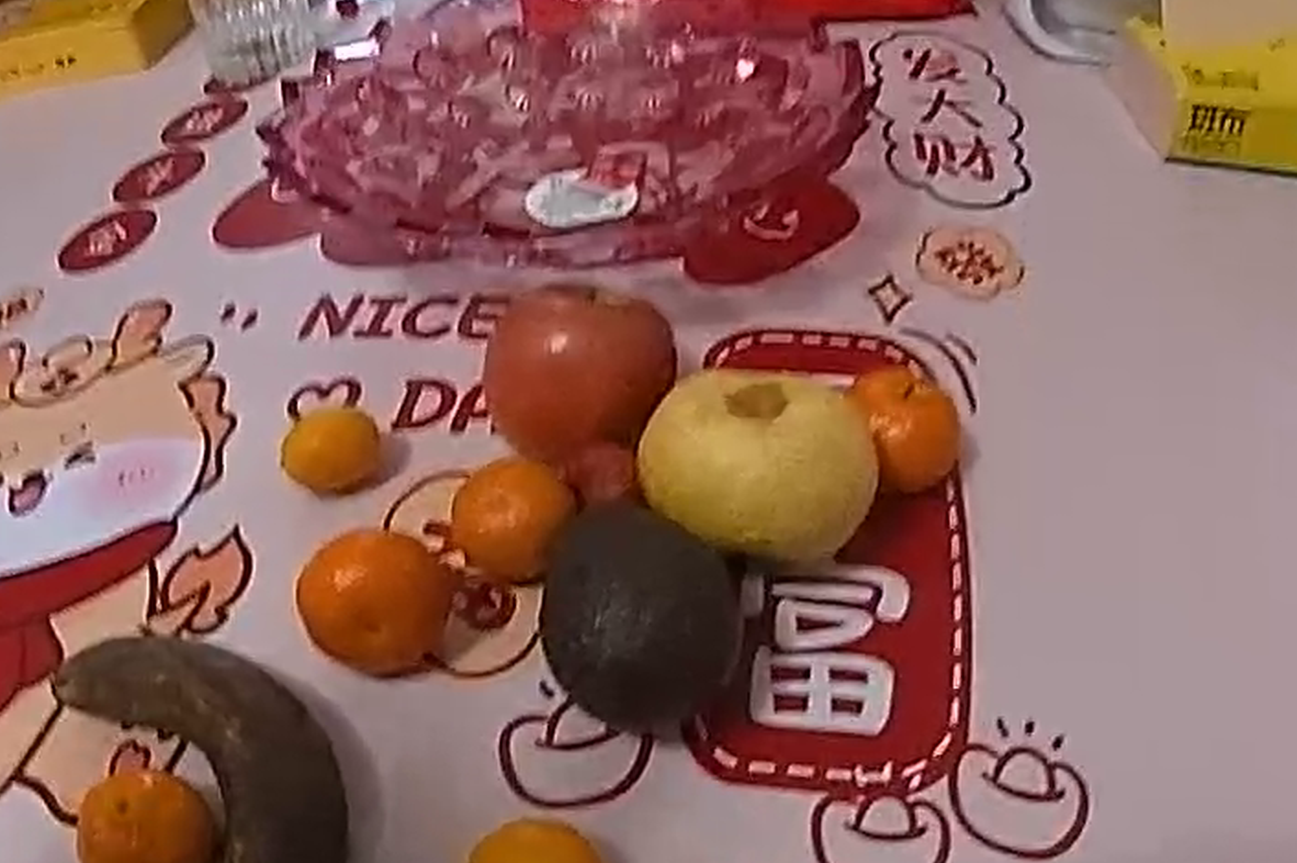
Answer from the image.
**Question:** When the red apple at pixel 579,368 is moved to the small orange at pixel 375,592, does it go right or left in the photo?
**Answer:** Left.

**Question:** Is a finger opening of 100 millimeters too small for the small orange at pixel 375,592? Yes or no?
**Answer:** No.

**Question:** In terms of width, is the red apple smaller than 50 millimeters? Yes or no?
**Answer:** No.

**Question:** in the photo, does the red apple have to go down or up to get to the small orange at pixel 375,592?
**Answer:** Down.

